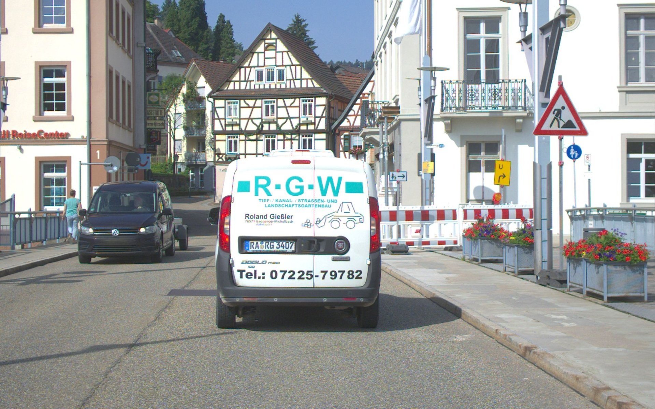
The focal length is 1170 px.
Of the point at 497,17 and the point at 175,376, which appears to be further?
the point at 497,17

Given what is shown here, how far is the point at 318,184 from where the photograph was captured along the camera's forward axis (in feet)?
39.5

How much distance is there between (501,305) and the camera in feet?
46.5

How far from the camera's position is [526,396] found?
8460mm

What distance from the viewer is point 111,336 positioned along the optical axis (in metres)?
11.7

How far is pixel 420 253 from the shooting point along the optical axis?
2650 cm

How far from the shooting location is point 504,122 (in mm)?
33497

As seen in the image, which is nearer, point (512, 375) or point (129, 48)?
point (512, 375)

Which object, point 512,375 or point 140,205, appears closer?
point 512,375

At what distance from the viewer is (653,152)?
33161 millimetres

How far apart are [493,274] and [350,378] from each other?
10362 millimetres

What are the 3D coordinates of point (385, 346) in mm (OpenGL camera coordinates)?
(569, -1377, -11100)

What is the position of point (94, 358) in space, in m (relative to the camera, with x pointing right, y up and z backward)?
(-2.00, -1.36, -10.12)

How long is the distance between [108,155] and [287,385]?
35001 millimetres

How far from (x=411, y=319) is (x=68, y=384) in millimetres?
5536

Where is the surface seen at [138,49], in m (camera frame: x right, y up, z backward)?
(-8.14, 6.54, -50.87)

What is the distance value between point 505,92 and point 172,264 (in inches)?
543

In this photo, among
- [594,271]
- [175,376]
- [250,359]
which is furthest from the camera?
[594,271]

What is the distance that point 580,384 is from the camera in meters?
8.78

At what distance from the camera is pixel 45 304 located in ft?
49.8

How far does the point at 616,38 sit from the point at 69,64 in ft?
66.8

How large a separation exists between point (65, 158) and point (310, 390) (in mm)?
35798

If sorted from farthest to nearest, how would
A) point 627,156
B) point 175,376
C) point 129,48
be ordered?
point 129,48 > point 627,156 > point 175,376
